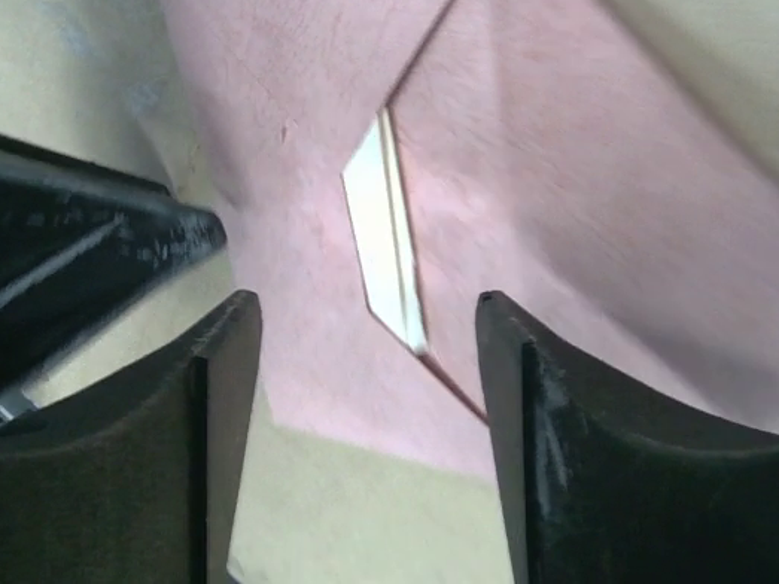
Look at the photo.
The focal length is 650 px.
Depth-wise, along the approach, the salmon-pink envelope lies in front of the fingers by three centimetres.
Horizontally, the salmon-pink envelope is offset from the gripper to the right.
